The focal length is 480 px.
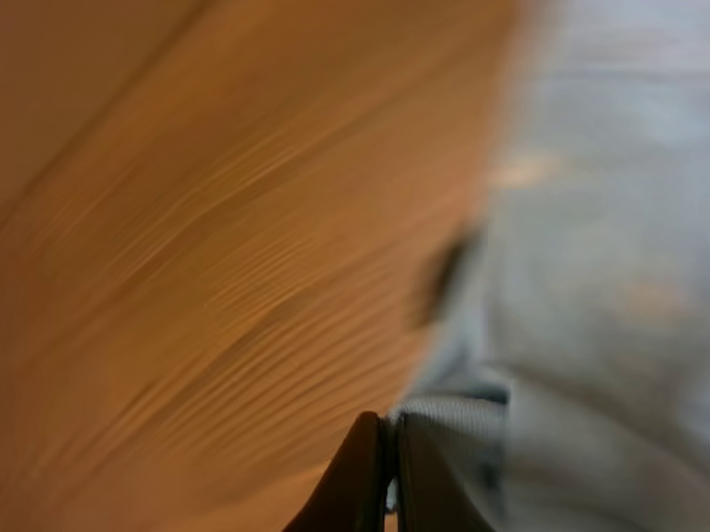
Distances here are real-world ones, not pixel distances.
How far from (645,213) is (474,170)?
0.342 feet

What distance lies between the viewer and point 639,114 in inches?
10.55

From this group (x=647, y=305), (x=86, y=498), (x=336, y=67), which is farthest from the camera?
(x=86, y=498)

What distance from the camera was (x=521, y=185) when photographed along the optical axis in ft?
0.985

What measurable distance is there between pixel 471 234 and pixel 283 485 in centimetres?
23.3

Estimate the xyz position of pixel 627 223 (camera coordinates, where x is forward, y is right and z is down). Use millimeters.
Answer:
(275, 164, -25)

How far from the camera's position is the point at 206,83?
407 mm

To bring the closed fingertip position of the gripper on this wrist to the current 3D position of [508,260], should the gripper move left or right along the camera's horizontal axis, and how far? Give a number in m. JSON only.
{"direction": "right", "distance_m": 0.092}

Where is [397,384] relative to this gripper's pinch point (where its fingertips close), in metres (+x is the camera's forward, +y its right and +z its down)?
(0.225, 0.022, 0.045)

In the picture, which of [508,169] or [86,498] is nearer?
[508,169]

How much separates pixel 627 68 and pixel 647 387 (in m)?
0.184

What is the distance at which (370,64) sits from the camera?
334mm

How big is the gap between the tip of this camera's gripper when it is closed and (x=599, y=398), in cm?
23.2

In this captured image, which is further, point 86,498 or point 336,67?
point 86,498

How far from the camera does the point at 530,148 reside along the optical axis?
296 millimetres

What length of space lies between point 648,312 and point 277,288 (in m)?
0.251

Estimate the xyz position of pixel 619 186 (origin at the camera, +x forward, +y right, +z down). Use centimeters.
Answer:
(27.7, 15.9, -4.8)

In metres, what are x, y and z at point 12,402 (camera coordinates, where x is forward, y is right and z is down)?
(0.532, -0.362, 0.145)

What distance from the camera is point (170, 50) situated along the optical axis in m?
0.428

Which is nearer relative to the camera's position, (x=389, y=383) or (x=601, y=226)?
(x=601, y=226)

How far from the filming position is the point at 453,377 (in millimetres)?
322

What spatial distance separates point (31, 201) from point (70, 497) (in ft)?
0.988

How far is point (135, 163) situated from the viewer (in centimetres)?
44.7

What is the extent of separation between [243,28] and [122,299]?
0.855ft

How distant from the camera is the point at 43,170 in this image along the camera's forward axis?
51.3 centimetres

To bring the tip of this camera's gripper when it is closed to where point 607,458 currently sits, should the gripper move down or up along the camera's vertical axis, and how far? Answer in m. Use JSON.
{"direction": "down", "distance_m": 0.078}

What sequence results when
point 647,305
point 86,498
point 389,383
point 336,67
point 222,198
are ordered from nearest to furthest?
1. point 647,305
2. point 389,383
3. point 336,67
4. point 222,198
5. point 86,498
